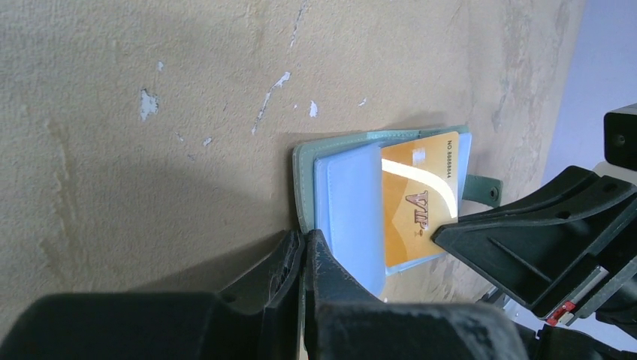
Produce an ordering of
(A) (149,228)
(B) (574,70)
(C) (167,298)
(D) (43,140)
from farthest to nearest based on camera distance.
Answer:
1. (B) (574,70)
2. (A) (149,228)
3. (D) (43,140)
4. (C) (167,298)

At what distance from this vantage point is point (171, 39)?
99mm

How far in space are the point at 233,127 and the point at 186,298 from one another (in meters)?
0.10

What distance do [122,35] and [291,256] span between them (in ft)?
0.27

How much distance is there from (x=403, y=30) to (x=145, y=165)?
0.16 m

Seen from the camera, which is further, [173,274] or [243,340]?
[173,274]

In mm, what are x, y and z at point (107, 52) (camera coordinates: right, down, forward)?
(-60, -36, 88)

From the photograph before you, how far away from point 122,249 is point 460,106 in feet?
0.83

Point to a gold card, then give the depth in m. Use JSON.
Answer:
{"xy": [418, 203], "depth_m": 0.197}

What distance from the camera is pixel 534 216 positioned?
0.21 metres

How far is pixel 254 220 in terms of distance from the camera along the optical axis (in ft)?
0.45

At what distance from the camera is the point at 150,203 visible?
4.15 inches

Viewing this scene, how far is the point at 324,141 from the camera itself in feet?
0.50

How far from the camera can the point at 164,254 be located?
0.369 feet

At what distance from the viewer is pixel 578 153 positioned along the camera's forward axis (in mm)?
587

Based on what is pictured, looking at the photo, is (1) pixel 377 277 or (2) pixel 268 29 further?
(1) pixel 377 277

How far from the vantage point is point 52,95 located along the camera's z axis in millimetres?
82

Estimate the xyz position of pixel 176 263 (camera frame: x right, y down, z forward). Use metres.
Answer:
(-0.053, 0.029, 0.116)
